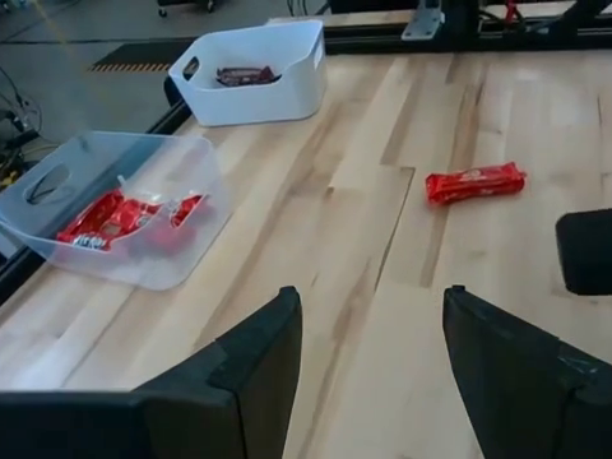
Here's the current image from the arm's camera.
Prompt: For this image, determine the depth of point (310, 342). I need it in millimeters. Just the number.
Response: 322

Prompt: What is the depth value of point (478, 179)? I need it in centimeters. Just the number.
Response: 38.4

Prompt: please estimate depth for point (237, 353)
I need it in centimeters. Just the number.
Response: 7.1

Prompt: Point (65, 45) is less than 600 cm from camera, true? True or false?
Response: True.

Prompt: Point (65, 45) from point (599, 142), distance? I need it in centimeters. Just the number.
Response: 488.3

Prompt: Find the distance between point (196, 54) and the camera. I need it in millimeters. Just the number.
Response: 621

